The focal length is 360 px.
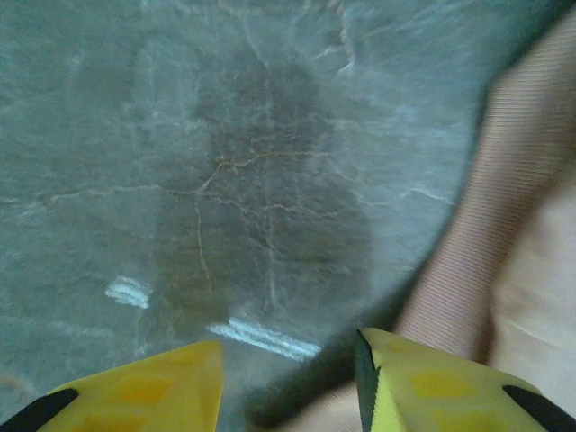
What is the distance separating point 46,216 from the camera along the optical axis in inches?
3.56

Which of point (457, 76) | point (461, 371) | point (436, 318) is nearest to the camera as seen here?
point (461, 371)

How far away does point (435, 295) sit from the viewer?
4.21 inches

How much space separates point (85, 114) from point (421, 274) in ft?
0.328

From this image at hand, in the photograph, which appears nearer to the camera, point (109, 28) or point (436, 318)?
point (109, 28)

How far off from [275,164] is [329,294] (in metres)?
0.042

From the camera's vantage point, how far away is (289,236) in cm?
9.7

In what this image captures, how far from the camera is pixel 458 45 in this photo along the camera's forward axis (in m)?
0.086

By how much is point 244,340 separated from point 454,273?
0.218ft

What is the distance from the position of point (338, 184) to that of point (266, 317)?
0.145 feet

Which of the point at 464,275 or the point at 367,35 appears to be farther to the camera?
the point at 464,275

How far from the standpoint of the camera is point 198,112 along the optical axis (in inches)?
3.38

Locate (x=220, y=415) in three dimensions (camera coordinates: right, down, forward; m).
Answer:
(-0.020, 0.065, 0.115)

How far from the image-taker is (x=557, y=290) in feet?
0.356

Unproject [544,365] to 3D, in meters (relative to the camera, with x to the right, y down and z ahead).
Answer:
(0.082, 0.046, 0.109)

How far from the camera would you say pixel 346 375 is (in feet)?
0.374

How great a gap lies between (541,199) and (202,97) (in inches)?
3.78

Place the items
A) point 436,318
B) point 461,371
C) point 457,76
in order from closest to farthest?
point 461,371 < point 457,76 < point 436,318

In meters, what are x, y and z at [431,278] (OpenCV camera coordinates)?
(0.044, 0.018, 0.105)

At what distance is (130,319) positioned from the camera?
0.101 m

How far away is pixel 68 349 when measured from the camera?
0.103 metres

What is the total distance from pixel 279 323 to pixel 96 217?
0.059m
